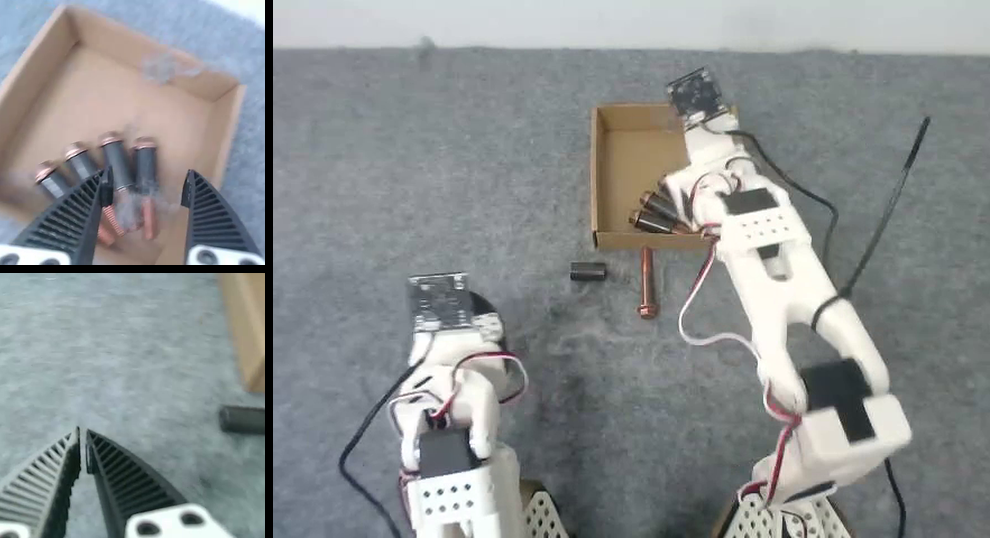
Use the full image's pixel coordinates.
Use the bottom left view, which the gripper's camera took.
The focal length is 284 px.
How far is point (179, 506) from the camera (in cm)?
7.9
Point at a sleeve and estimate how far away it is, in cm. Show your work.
Location: (247, 420)
Edges: (247, 433), (249, 406)
Apparent span = sqrt((249 - 247)^2 + (433 - 406)^2) = 27 px
Physical span ≈ 1.7 cm
Distance from the camera = focal length * physical span / apparent span = 284 * 1.7 / 27 = 17.9 cm
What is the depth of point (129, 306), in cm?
23.8
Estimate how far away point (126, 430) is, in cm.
18.8
